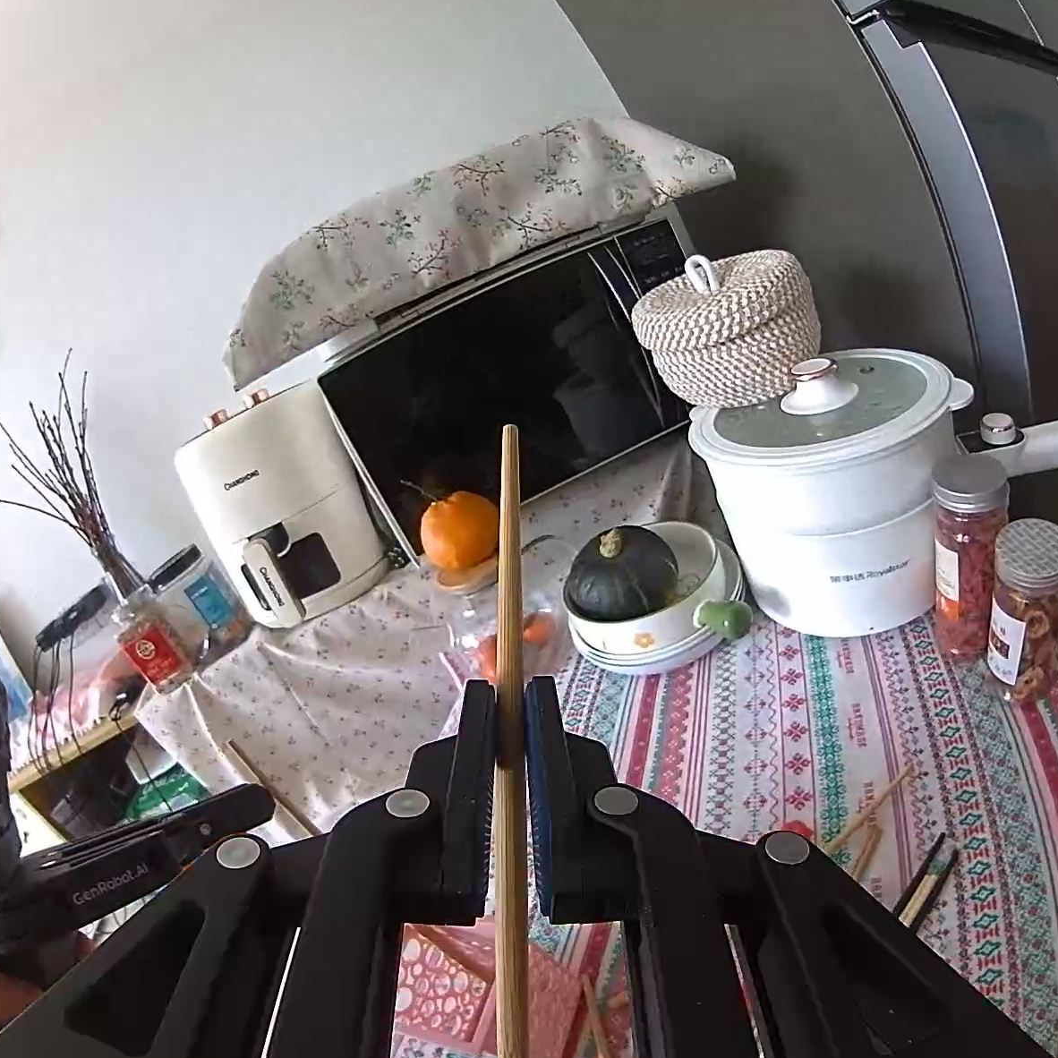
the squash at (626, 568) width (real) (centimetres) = 10
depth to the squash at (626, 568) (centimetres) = 46
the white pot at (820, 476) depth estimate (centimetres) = 32
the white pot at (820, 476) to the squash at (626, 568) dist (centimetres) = 19
